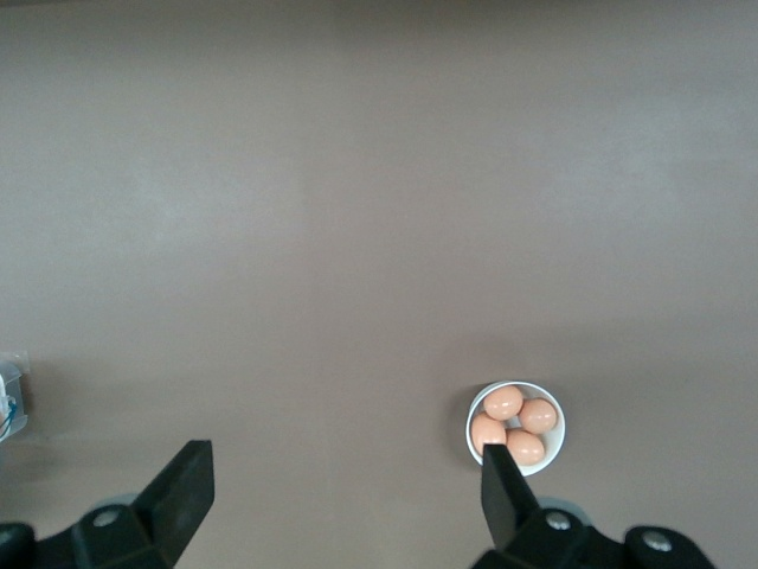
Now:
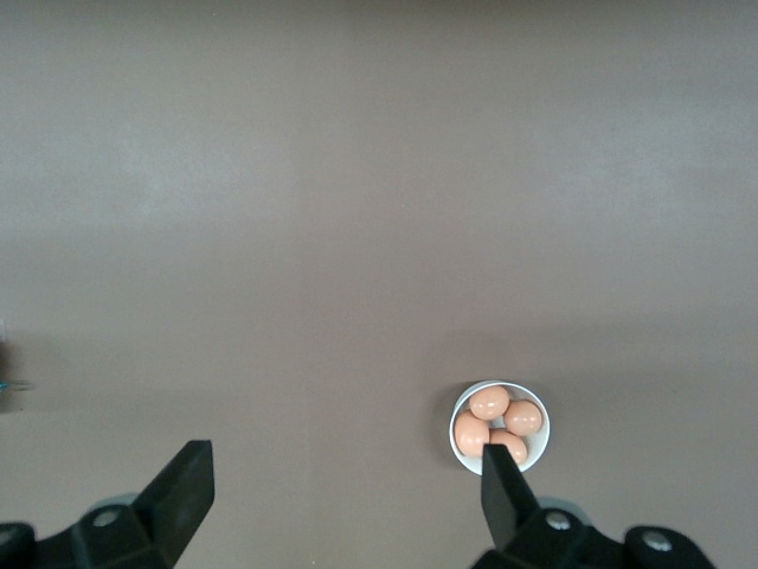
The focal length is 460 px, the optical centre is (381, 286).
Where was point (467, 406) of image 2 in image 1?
[482, 407]
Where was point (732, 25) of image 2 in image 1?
[710, 23]
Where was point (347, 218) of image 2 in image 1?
[353, 232]
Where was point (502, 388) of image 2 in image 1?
[515, 387]
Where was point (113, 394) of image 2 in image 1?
[135, 417]
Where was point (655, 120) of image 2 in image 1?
[644, 118]
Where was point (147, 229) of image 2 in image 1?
[161, 255]
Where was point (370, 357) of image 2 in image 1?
[383, 365]
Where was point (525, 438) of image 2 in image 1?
[541, 435]
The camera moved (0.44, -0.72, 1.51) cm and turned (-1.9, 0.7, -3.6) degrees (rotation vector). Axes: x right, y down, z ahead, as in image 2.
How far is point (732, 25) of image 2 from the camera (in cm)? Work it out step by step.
Same point in image 1: (710, 23)
Lens distortion: small
Without the rotation = (710, 23) rotated by (1.9, -0.7, 3.6) degrees = (724, 26)
Disparity in x = 724 - 732 = -8 px, too small to triangulate
Depth by eye ≈ 52.4 cm
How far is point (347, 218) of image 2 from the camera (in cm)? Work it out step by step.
Same point in image 1: (353, 232)
Lens distortion: small
Without the rotation = (353, 232) rotated by (1.9, -0.7, 3.6) degrees = (351, 215)
Disparity in x = 351 - 347 = 4 px, too small to triangulate
Depth by eye ≈ 55.1 cm
